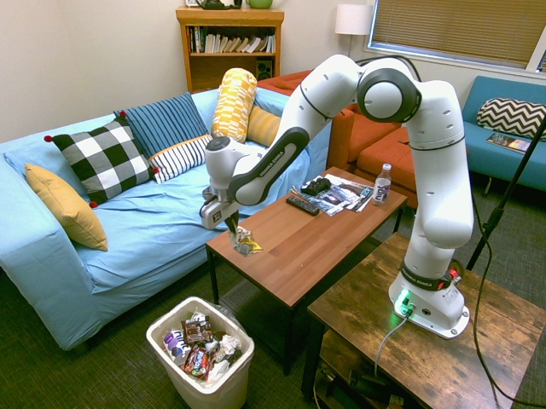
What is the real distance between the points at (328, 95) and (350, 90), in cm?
4.9
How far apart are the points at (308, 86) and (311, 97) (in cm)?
2.5
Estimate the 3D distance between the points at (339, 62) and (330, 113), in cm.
10.5
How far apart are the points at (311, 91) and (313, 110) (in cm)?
3.9
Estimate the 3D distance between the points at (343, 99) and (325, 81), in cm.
5.7
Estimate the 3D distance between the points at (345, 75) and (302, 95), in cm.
9.7
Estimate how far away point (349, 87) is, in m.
0.712
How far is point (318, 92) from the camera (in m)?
0.717
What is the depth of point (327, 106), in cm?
73.0
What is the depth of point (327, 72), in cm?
70.4
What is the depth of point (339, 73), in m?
0.698
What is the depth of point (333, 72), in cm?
69.8
